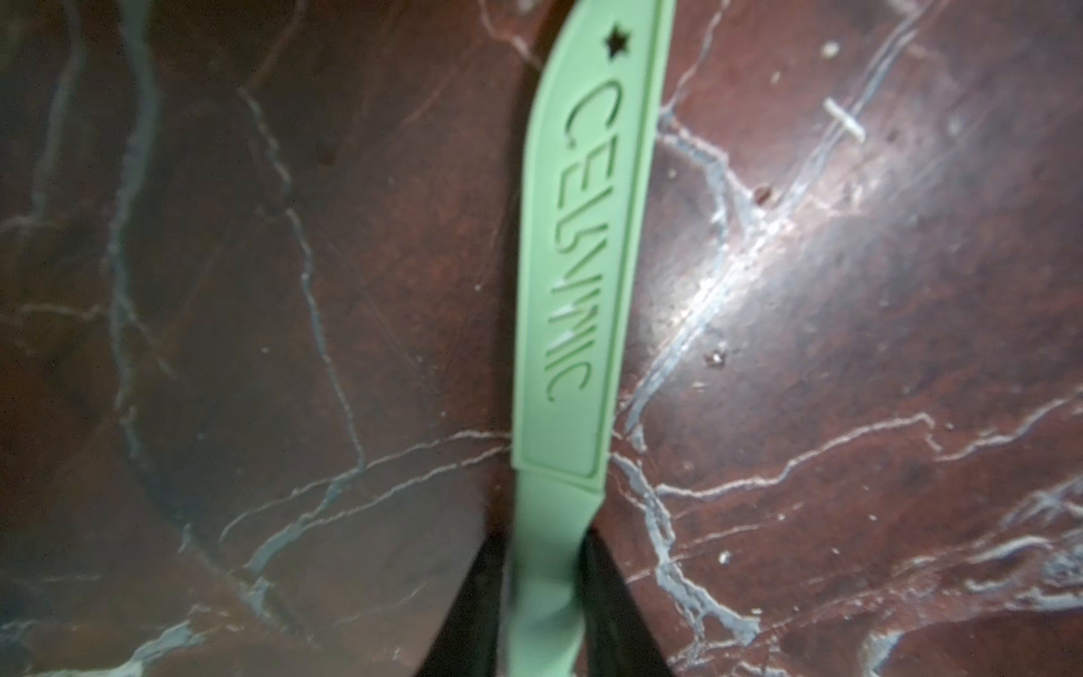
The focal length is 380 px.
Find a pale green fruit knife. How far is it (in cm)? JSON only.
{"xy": [599, 90], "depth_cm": 5.7}
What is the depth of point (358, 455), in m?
0.085
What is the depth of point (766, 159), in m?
0.062
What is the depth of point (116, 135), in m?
0.061
